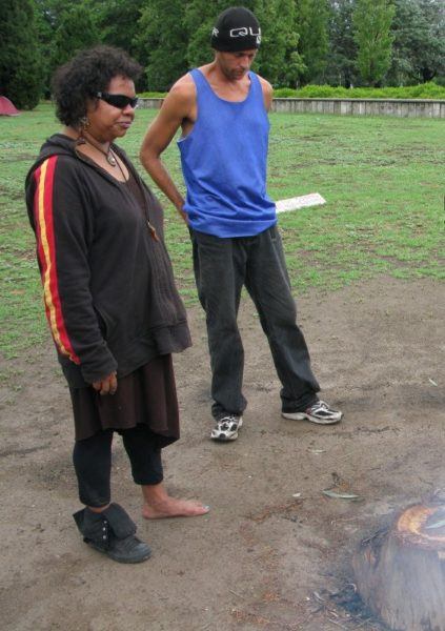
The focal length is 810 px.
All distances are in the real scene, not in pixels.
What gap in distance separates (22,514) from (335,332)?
105 inches

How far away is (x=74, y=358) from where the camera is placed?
8.80 feet

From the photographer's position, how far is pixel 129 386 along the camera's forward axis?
9.39ft

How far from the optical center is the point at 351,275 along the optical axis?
661cm

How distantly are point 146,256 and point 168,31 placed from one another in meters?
35.9

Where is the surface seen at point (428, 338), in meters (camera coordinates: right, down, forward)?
(1.32, 0.14, 5.21)

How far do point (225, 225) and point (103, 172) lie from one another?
3.75ft

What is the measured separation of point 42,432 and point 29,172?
185 cm

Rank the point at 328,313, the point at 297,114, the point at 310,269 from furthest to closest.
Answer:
the point at 297,114, the point at 310,269, the point at 328,313

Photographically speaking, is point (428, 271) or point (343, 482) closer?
point (343, 482)

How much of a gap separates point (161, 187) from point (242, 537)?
1.74m

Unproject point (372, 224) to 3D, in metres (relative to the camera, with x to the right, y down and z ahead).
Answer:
(1.53, -0.93, 8.29)

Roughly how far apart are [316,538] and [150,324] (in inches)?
40.7

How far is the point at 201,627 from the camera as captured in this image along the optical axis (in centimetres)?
262

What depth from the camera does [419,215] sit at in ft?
28.3

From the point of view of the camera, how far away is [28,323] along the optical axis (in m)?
5.77

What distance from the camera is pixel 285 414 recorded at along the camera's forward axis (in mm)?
4164

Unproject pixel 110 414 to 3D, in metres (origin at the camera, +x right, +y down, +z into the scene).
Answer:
(-0.39, 0.35, 2.83)

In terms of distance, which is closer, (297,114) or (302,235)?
(302,235)

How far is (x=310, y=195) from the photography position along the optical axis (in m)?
9.64

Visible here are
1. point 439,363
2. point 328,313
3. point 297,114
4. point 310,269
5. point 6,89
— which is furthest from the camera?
point 6,89

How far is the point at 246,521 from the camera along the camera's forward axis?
3.24 metres

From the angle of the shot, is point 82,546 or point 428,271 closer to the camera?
point 82,546
